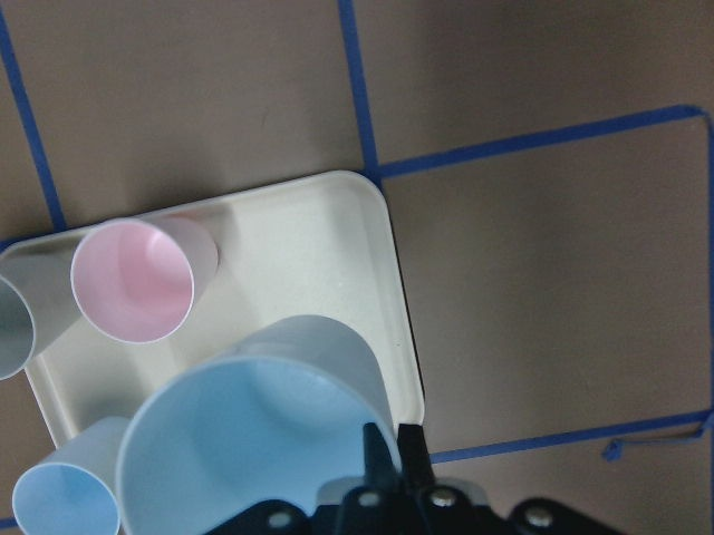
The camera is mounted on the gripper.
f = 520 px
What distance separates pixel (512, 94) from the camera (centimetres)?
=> 34 centimetres.
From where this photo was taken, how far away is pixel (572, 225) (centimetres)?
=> 36 centimetres.
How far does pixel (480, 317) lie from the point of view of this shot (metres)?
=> 0.38 metres.
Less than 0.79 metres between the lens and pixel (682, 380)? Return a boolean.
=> True
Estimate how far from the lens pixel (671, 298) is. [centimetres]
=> 37 centimetres.
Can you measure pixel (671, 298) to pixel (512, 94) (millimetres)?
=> 187 millimetres.
